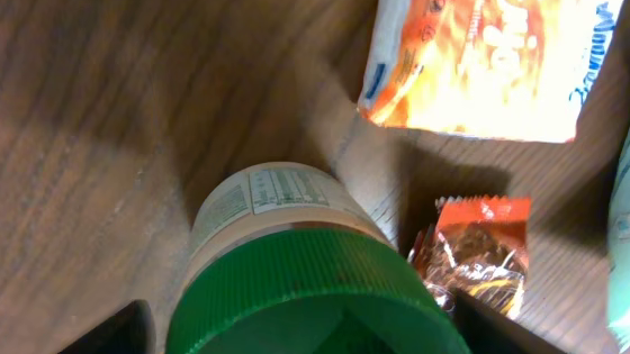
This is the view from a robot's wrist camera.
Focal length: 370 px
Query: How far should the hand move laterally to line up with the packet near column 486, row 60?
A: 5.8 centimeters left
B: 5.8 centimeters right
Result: B
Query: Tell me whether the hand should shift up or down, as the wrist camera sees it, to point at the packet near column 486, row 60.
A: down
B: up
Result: B
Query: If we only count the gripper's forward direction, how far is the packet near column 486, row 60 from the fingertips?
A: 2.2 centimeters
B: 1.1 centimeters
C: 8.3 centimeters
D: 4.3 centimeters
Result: D
